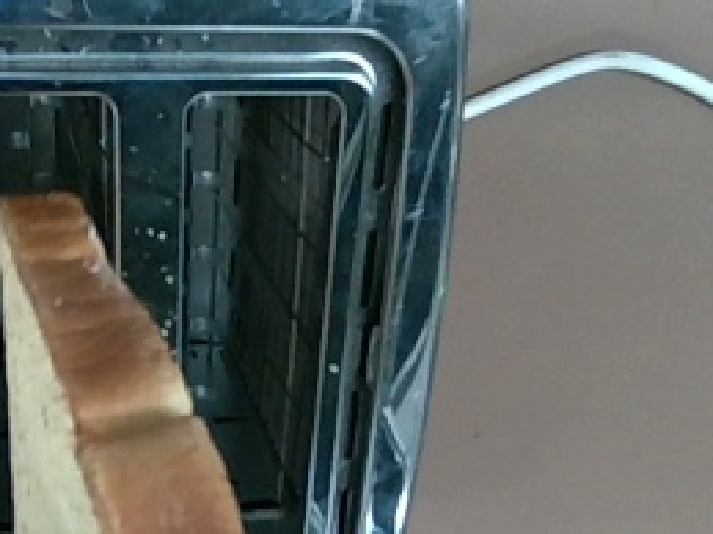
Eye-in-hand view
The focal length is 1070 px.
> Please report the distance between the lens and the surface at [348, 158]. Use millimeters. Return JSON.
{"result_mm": 255}
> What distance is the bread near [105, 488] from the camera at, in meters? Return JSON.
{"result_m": 0.145}
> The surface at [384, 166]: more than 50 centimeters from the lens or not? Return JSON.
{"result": false}
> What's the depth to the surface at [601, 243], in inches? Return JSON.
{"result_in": 19.8}
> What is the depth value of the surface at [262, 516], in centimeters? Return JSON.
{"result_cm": 30.7}
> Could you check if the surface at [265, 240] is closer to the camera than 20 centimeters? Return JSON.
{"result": false}
